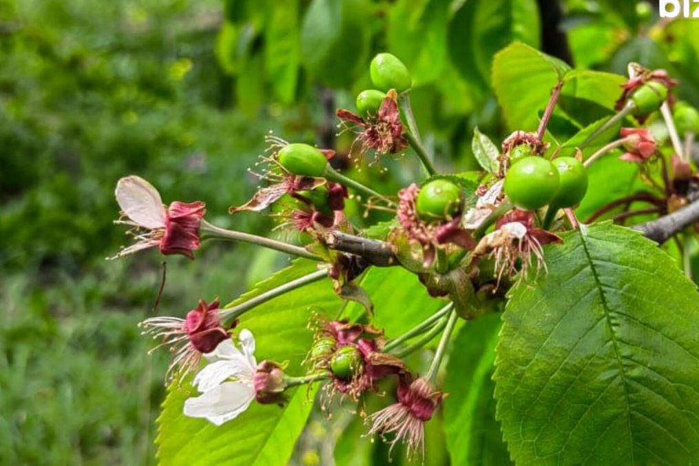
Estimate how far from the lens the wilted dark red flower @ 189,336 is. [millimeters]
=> 208mm
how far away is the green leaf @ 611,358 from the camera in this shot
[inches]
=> 7.8in
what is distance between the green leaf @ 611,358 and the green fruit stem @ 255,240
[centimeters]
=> 6.9cm
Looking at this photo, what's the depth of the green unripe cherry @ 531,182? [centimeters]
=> 18.7cm
